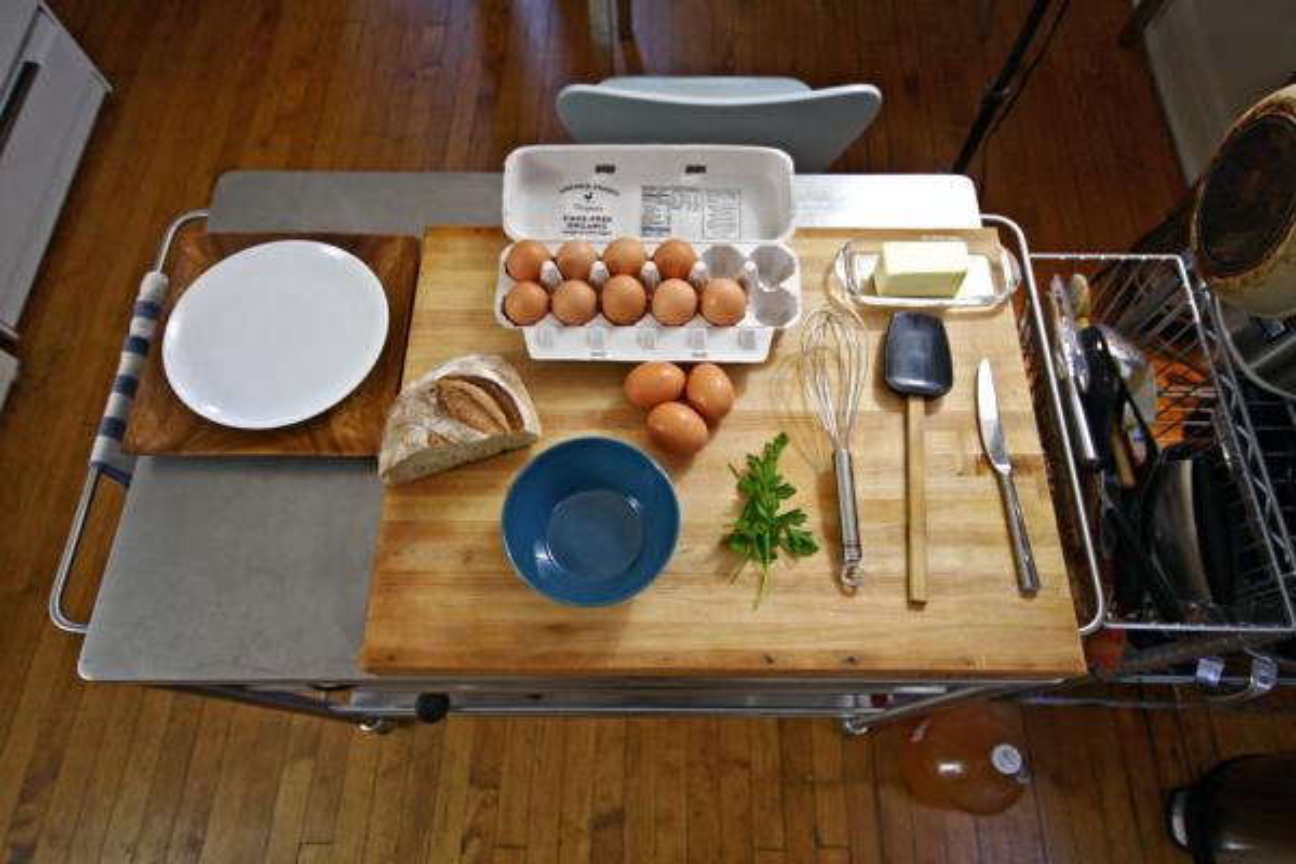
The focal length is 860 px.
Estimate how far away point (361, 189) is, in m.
1.109
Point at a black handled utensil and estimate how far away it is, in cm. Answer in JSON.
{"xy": [916, 385], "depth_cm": 85.2}
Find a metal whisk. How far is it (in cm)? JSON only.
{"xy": [839, 411], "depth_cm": 85.8}
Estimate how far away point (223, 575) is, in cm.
90.7
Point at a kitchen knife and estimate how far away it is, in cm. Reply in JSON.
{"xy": [1005, 476], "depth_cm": 82.6}
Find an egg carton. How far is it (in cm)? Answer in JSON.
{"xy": [681, 340], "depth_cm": 85.7}
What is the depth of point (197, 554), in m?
0.913
